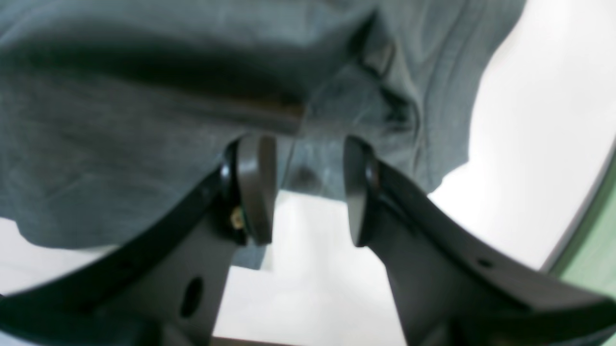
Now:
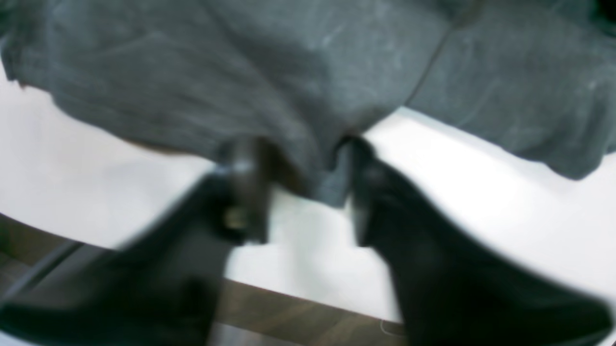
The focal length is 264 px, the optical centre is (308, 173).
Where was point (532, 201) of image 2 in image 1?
[333, 237]
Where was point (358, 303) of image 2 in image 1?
[226, 327]
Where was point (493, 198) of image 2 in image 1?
[305, 238]
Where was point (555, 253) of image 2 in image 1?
[363, 271]
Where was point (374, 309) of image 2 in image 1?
[240, 330]
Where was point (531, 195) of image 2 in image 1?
[331, 233]
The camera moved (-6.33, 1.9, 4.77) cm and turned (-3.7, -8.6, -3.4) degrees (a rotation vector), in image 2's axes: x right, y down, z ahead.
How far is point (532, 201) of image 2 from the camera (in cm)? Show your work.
Match in image 1: (333, 237)
Lens distortion: small
Without the rotation = (333, 237) rotated by (3.7, 8.6, 3.4) degrees = (370, 223)
Parallax in x = 370 - 532 = -162 px
Pixels from centre = 370 - 308 = 62 px
Depth = (focal length * move right - pixels from centre * move ahead) / parallax = (264 * (-6.33) - 62 * 4.77) / (-162) = (-1671.12 - 295.74) / (-162) = -1966.86 / (-162) = 12.1 cm
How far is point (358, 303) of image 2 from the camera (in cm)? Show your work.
Match in image 1: (226, 327)
Lens distortion: small
Without the rotation = (226, 327) rotated by (3.7, 8.6, 3.4) degrees = (262, 296)
Parallax in x = 262 - 358 = -96 px
Pixels from centre = 262 - 308 = -46 px
Depth = (focal length * move right - pixels from centre * move ahead) / parallax = (264 * (-6.33) - (-46) * 4.77) / (-96) = (-1671.12 - (-219.42)) / (-96) = -1451.7 / (-96) = 15.1 cm
